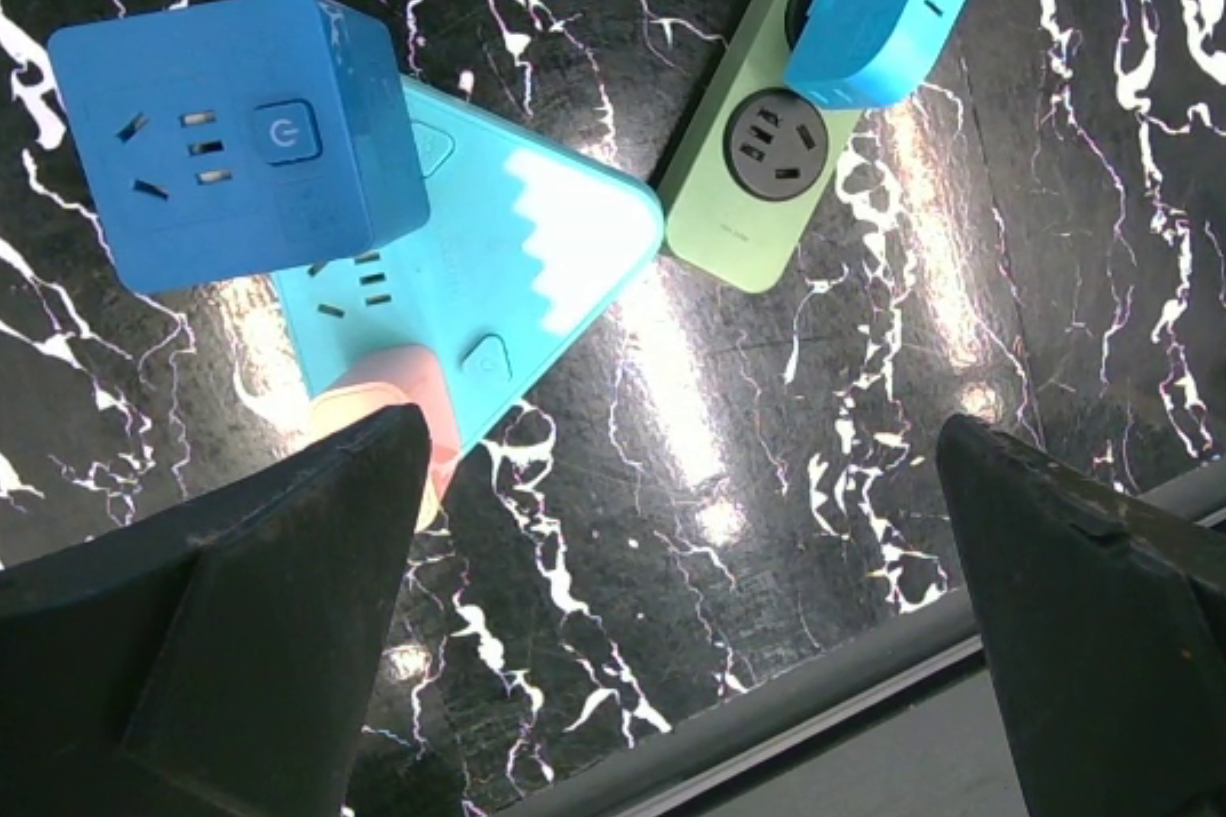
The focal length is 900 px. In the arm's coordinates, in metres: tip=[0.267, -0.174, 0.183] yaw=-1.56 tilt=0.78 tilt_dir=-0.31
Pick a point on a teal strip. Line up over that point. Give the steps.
Teal strip: at (536, 255)
Going straight down, the gripper lands at: (564, 327)
Offset right in the picture ≈ -0.009 m
Offset up in the picture ≈ 0.022 m
Picture right, in the arm's axes = (cos(yaw), sin(yaw)) = (cos(-1.56), sin(-1.56)) = (0.011, -1.000)
Picture up, in the arm's axes = (-sin(yaw), cos(yaw)) = (1.000, 0.011)
Move = offset right · picture right + offset up · picture up = -0.009 · (0.011, -1.000) + 0.022 · (1.000, 0.011) = (0.022, 0.009) m
New position = tip + move = (0.267, -0.174) + (0.022, 0.009) = (0.289, -0.165) m
Distance to move = √(0.022² + 0.009²) = 0.024 m
Lined up to begin with (within 0.02 m)? 0.024 ≥ 0.02, so no
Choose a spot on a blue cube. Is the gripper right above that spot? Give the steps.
Blue cube: at (225, 143)
Going straight down, the gripper lands at: (564, 327)
Offset right in the picture ≈ -0.082 m
Offset up in the picture ≈ 0.051 m
Picture right, in the arm's axes = (cos(yaw), sin(yaw)) = (cos(-1.56), sin(-1.56)) = (0.011, -1.000)
Picture up, in the arm's axes = (-sin(yaw), cos(yaw)) = (1.000, 0.011)
Move = offset right · picture right + offset up · picture up = -0.082 · (0.011, -1.000) + 0.051 · (1.000, 0.011) = (0.050, 0.083) m
New position = tip + move = (0.267, -0.174) + (0.050, 0.083) = (0.317, -0.091) m
Distance to move = √(0.050² + 0.083²) = 0.097 m
Lined up (within 0.02 m)? 0.097 ≥ 0.02, so no
